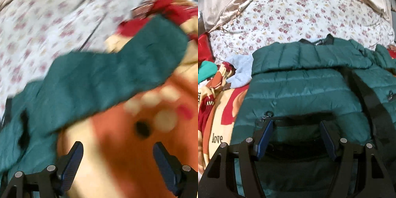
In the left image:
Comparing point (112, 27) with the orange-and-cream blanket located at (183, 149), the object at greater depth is point (112, 27).
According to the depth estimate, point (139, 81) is 23.3cm from the camera.
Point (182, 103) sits 17.4cm from the camera.
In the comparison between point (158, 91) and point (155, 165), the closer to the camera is point (155, 165).
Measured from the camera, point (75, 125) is 24.1cm away.
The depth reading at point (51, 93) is 22.1cm.
